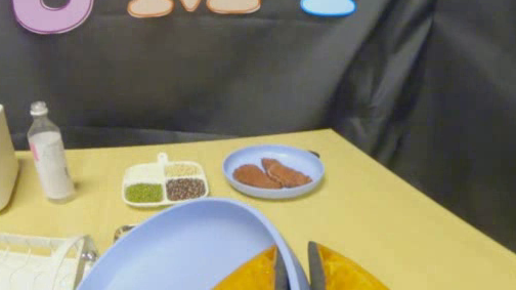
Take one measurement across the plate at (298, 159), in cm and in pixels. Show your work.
Physical span ≈ 19.9 cm
Opposite edges: (223, 172), (324, 172)
Apparent span = 324 − 223 = 101 px
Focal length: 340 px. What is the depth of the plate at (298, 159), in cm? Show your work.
Depth = focal length × physical span / apparent span = 340 × 19.9 / 101 = 67.0 cm
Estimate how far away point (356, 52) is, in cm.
97.1
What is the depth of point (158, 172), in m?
0.605
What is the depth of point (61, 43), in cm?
70.7
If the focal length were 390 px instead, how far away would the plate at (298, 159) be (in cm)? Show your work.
Depth = focal length × physical span / apparent span = 390 × 19.9 / 101 = 76.8 cm
